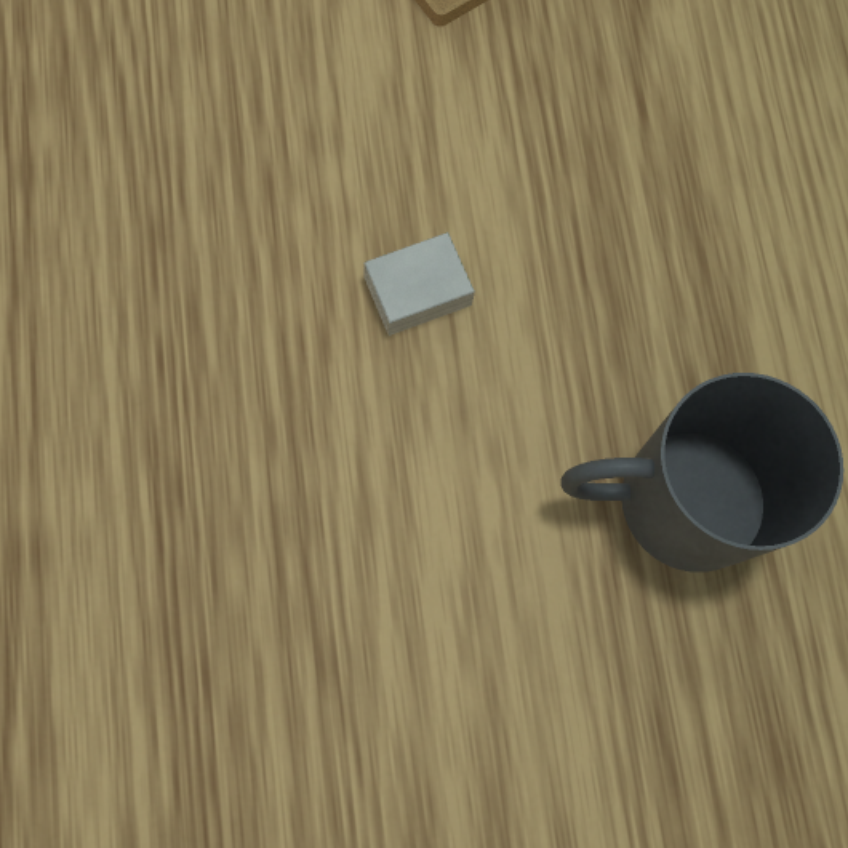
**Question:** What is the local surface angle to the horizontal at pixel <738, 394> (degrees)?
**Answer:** 88°.

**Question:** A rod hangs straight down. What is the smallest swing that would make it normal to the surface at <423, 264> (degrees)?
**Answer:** 0°.

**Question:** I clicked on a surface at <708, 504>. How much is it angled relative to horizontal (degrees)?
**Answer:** 0°.

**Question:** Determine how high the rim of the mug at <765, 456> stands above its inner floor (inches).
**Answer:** 3.9 inches.

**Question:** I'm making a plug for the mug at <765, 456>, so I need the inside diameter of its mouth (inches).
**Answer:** 3.3 inches.

